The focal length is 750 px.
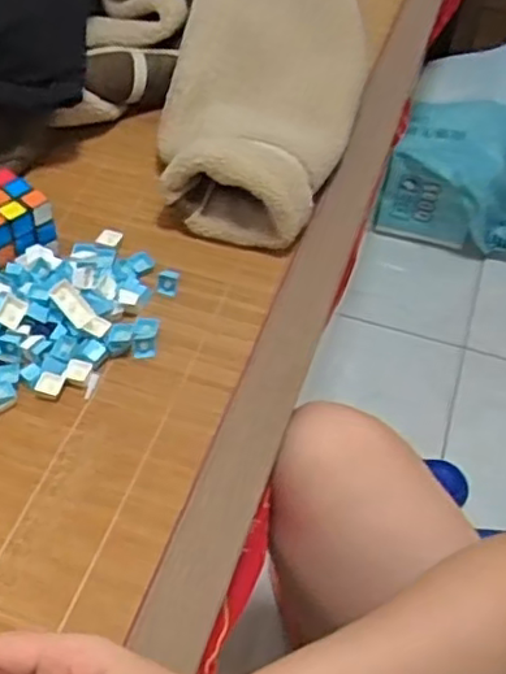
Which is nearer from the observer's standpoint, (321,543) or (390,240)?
(321,543)

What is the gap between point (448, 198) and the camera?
1286 mm

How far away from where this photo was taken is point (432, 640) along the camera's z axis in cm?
36.1

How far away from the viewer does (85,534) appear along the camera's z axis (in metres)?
0.478

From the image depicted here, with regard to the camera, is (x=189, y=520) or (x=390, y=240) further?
(x=390, y=240)

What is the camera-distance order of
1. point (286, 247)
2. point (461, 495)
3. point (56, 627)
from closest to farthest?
1. point (56, 627)
2. point (286, 247)
3. point (461, 495)

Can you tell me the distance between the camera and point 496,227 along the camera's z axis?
1417 millimetres

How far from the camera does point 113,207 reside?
0.705m

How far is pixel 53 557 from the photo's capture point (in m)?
0.466

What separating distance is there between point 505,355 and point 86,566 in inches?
37.58

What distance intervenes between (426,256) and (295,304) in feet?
2.682

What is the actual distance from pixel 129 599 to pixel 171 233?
35.0 centimetres

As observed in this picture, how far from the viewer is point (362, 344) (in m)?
1.238

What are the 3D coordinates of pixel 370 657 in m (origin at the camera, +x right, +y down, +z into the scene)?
(0.056, 0.154, 0.348)

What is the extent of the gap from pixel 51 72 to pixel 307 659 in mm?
582

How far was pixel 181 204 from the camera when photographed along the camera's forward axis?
661 mm

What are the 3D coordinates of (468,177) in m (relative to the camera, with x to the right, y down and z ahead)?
(0.349, -0.256, 1.262)

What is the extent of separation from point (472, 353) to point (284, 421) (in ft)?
2.543

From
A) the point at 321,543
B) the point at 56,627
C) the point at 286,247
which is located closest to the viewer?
the point at 56,627

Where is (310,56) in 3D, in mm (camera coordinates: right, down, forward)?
(58, -287, 806)

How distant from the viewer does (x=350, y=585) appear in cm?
53.8

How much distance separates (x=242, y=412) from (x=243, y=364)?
4.3cm

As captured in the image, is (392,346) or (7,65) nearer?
(7,65)
